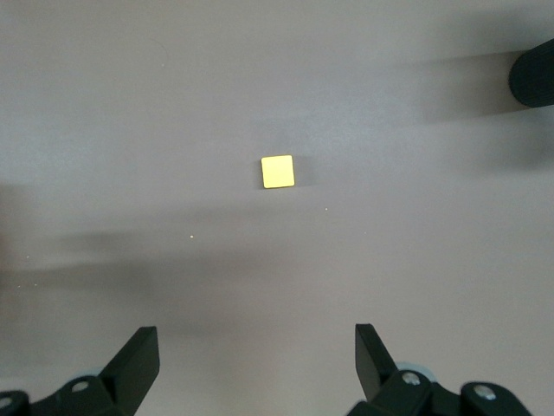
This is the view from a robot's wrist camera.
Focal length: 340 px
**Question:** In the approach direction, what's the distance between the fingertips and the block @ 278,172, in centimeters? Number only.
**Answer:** 39.0

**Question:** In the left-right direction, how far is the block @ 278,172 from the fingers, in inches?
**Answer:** right 0.5

